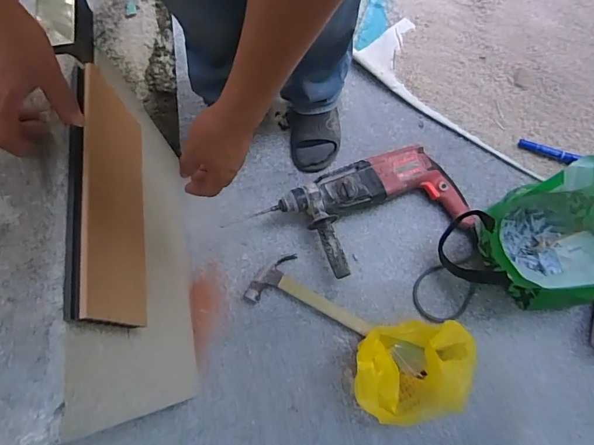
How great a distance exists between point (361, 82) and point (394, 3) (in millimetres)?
274

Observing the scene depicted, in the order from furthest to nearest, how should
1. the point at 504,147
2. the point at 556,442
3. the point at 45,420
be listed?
the point at 504,147, the point at 556,442, the point at 45,420

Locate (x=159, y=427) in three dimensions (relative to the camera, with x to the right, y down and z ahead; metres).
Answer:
(-0.267, 0.398, 0.793)

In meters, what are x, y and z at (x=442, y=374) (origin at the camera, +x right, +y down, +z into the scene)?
(0.237, 0.247, 0.665)

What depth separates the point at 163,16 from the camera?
46.49 inches

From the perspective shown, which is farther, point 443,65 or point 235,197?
point 443,65

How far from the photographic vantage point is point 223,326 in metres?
0.857

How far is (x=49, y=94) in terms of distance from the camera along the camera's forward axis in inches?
15.74

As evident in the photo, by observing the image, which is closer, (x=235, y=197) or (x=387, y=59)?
(x=235, y=197)

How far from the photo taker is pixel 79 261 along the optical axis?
0.415 m

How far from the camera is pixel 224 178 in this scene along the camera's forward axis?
1.664ft

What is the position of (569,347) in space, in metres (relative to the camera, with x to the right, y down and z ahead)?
(0.553, 0.254, 0.829)

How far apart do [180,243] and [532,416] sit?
0.790 metres

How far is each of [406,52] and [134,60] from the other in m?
0.760

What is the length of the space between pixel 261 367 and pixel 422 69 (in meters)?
0.812

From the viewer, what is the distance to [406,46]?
106.3 cm

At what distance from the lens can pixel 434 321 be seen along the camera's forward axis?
2.760 feet

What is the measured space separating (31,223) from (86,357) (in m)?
0.152

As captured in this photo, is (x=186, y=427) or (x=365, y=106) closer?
(x=186, y=427)

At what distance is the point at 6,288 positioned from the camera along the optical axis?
0.411 m

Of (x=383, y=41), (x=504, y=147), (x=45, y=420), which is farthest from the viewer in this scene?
(x=383, y=41)

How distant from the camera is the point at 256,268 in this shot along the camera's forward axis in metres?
0.886

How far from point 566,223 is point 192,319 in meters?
0.835
